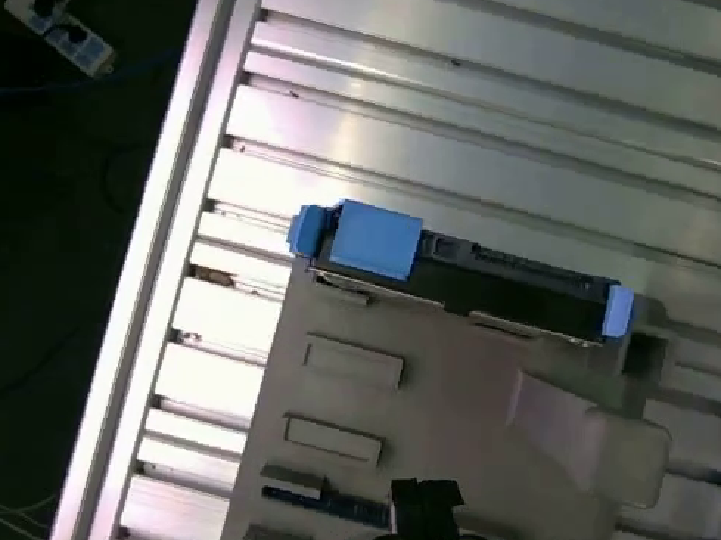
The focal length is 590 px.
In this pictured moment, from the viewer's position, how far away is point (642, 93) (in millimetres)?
347

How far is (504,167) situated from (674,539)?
242 millimetres

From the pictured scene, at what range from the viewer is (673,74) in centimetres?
34.8

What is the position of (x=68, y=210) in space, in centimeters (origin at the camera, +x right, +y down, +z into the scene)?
(-59.0, -12.0, 120.3)

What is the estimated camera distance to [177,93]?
357mm

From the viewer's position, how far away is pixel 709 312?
13.36 inches

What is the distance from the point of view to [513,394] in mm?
331

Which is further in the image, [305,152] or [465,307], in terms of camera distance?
[305,152]

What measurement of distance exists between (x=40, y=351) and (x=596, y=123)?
3.881ft

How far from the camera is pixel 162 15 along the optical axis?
1219 mm

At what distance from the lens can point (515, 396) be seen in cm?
33.1

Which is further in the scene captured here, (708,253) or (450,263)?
(708,253)

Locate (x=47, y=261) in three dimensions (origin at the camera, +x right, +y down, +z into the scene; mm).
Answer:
(-631, -16, 1200)

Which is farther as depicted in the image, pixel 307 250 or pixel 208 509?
pixel 208 509

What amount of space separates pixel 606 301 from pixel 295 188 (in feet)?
0.695

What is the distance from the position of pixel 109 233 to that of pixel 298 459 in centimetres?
100.3

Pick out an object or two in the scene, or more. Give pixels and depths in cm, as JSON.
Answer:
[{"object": "grey holder", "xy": [476, 381], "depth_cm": 33.2}, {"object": "disk", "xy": [503, 285], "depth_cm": 18.9}]

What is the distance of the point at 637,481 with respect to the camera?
19.3 cm
